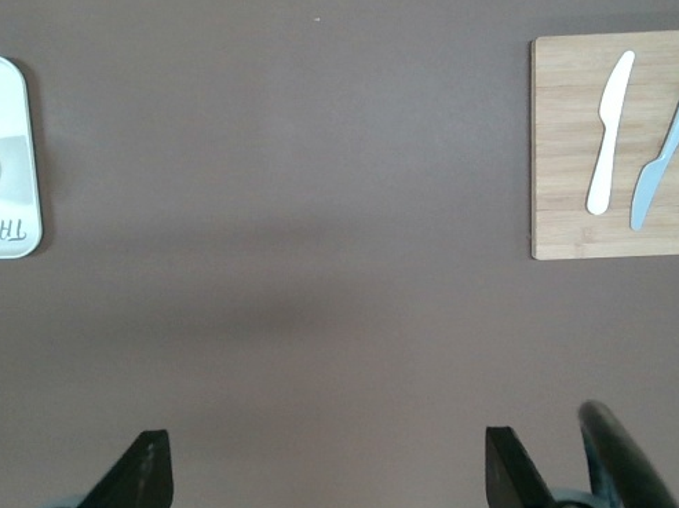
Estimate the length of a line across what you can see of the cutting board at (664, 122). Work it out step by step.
Real size ≈ 23.8 cm
Endpoints: (661, 32), (670, 253)
Apparent size = √((670 − 661)² + (253 − 32)²) = 221 px
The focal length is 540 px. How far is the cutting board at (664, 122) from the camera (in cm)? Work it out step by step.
Distance from the camera = focal length × real size / apparent size = 540 × 23.8 / 221 = 58.2 cm
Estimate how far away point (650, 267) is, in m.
0.604
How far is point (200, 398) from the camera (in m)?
0.630
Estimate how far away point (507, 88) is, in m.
0.578
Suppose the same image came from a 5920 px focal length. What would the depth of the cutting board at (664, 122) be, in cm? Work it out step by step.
Distance from the camera = focal length × real size / apparent size = 5920 × 23.8 / 221 = 637.5 cm
